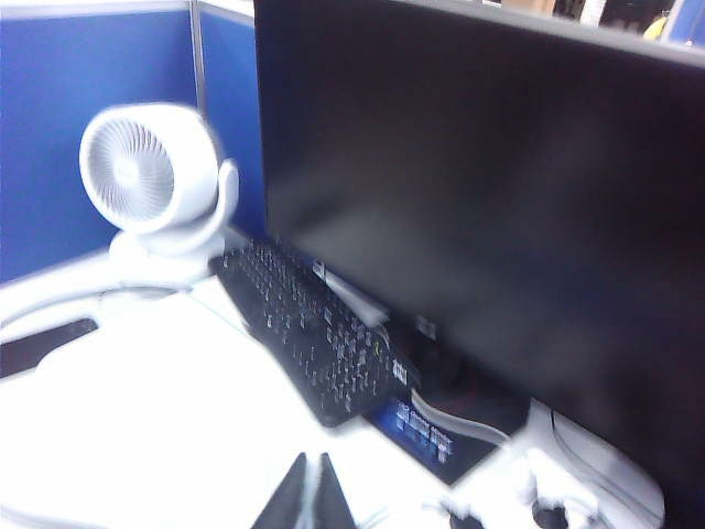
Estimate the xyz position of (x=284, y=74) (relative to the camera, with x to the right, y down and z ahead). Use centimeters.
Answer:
(-8.7, -22.1, 59.1)

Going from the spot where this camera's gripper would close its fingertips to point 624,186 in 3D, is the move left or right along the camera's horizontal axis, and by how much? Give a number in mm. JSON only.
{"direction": "right", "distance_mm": 214}

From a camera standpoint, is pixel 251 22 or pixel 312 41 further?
pixel 251 22

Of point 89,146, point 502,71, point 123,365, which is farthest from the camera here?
point 89,146

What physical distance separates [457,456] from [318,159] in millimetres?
404

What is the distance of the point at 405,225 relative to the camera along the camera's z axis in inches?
22.17

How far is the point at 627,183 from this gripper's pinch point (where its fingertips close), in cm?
37.6

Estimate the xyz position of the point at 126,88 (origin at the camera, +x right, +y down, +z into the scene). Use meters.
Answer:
(-0.405, -0.303, 0.878)

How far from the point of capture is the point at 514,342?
531 millimetres

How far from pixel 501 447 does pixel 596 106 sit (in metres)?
0.442

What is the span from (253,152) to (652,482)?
0.818m

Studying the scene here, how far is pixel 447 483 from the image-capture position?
59.1 centimetres

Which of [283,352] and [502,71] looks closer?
[502,71]

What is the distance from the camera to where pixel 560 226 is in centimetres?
43.8

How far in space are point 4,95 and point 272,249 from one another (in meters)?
0.462

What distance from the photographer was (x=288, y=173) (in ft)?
2.209

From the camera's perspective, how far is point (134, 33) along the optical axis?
85.2 centimetres

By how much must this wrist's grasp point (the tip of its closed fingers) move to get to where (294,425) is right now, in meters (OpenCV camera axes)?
(-0.073, 0.172, 0.549)

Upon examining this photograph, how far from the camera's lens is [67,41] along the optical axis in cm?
77.0

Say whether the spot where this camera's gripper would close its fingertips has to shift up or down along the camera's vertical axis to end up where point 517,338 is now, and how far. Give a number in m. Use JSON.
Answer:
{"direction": "down", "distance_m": 0.043}

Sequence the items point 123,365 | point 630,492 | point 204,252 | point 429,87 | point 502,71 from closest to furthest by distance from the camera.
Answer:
point 502,71 → point 429,87 → point 630,492 → point 123,365 → point 204,252

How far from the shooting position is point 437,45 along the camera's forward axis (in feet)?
1.451

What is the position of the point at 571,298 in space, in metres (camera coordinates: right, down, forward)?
(0.195, 0.032, 0.462)

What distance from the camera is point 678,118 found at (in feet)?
1.149

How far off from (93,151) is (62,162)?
78 mm

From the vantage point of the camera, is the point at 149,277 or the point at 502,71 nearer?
the point at 502,71

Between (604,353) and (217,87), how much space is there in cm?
81.5
